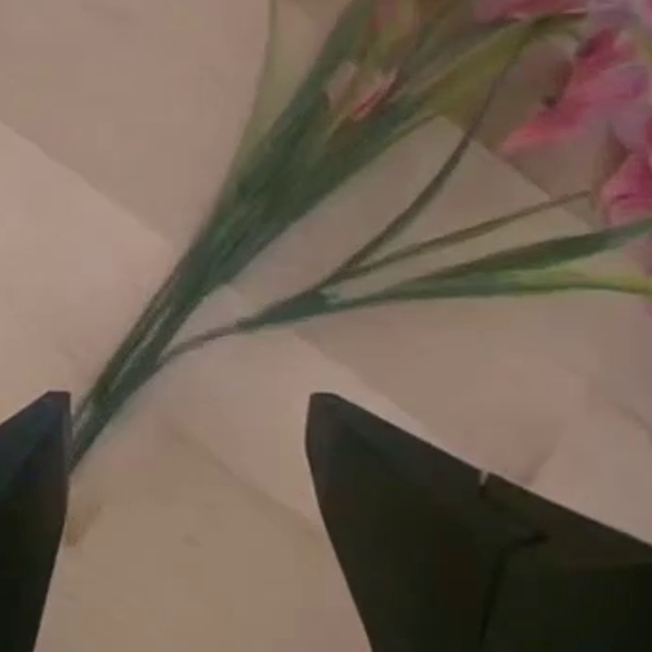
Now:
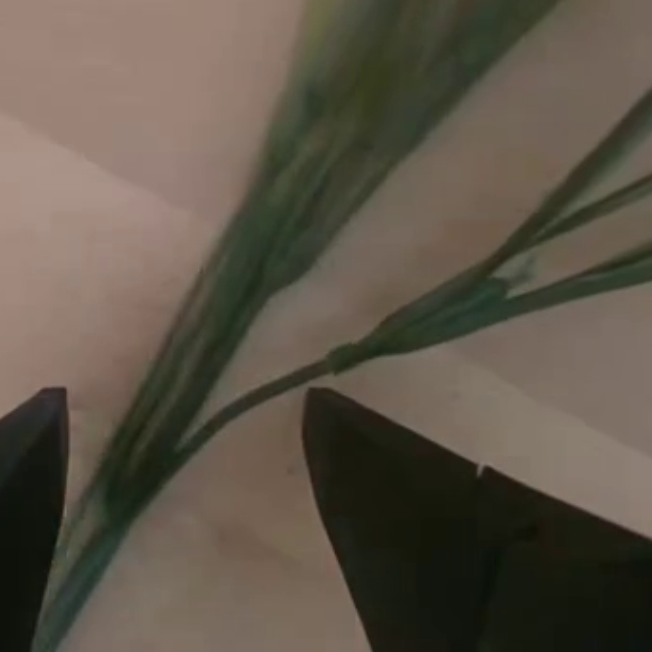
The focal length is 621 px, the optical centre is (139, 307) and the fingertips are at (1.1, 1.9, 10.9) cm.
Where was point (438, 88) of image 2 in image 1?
[313, 189]
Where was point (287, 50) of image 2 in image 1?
[232, 154]
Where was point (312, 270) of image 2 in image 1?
[232, 275]
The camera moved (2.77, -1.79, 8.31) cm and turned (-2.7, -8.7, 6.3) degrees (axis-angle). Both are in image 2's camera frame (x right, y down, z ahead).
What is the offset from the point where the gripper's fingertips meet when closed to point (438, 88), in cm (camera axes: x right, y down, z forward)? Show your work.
Same point in image 1: (313, 189)
Lens distortion: small
With the camera's turn undone = (313, 189) rotated by (2.7, 8.7, -6.3) degrees = (406, 126)
Parallax in y = 126 - 88 = 38 px
Pixels from centre = 126 - 307 = -181 px
Depth = (focal length × move down - pixels from centre × move ahead) / parallax = (621 × (-1.79) - (-181) × 8.31) / 38 = (-1111.59 - (-1504.11)) / 38 = 392.52 / 38 = 10.3 cm
Right of the camera = (x - centre x) × depth / focal length = (438 - 139) × 10.3 / 621 = 5.0 cm
Down from the camera = (y - centre y) × depth / focal length = (88 - 307) × 10.3 / 621 = -3.6 cm
Offset = (right, down, depth) - fingertips = (5.0, -3.6, 10.3) - (1.1, 1.9, 10.9) = (3.9, -5.5, -0.6) cm
Between the fingers? no
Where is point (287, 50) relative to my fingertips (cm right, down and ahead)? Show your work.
Same point in image 1: (232, 154)
Lens distortion: small
With the camera's turn undone = (232, 154) rotated by (2.7, 8.7, -6.3) degrees = (313, 102)
Parallax in y = 102 - 50 = 52 px
Pixels from centre = 102 - 307 = -205 px
Depth = (focal length × move down - pixels from centre × move ahead) / parallax = (621 × (-1.79) - (-205) × 8.31) / 52 = (-1111.59 - (-1703.55)) / 52 = 591.96 / 52 = 11.4 cm
Right of the camera = (x - centre x) × depth / focal length = (287 - 139) × 11.4 / 621 = 2.7 cm
Down from the camera = (y - centre y) × depth / focal length = (50 - 307) × 11.4 / 621 = -4.7 cm
Offset = (right, down, depth) - fingertips = (2.7, -4.7, 11.4) - (1.1, 1.9, 10.9) = (1.6, -6.6, 0.5) cm
Between the fingers? no
